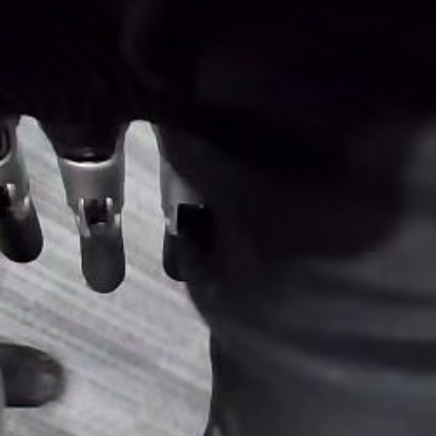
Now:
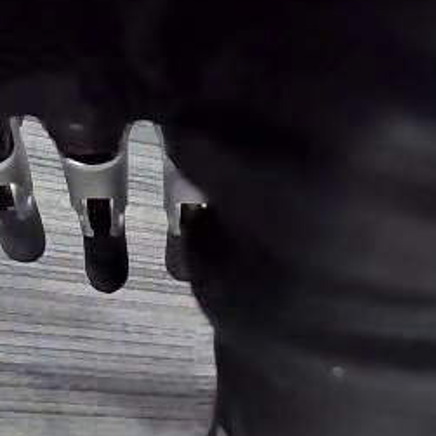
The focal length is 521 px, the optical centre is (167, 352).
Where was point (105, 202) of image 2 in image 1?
on the gripper
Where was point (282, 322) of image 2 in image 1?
on the gripper
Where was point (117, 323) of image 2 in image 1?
hidden
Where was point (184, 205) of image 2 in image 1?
on the gripper
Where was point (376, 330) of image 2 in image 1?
on the gripper
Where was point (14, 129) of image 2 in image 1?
on the gripper
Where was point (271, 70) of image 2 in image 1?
on the gripper
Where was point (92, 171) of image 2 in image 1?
on the gripper
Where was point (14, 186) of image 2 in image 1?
on the gripper
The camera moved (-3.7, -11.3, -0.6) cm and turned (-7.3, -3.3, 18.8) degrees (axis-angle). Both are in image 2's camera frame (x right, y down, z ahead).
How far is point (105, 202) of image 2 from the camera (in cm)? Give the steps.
Same point in image 1: it moves with the camera, so can't triangulate
Depth ≈ 16.1 cm
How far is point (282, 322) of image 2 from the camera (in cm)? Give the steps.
Same point in image 1: it moves with the camera, so can't triangulate
Depth ≈ 7.8 cm
